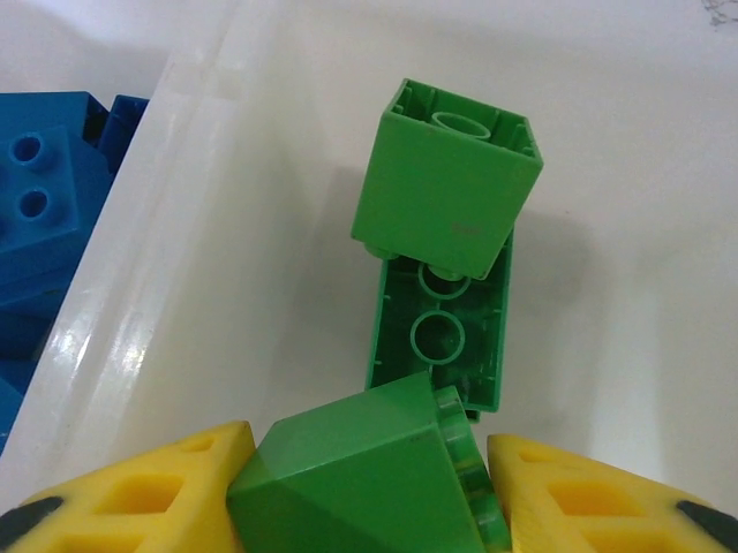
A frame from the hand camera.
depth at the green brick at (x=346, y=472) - 0.07 m
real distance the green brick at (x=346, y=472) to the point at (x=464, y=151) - 0.06 m
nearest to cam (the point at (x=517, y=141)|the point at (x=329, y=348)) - the point at (x=517, y=141)
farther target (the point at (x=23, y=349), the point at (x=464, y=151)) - the point at (x=23, y=349)
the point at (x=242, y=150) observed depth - 0.10 m
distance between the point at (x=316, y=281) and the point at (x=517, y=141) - 0.09 m
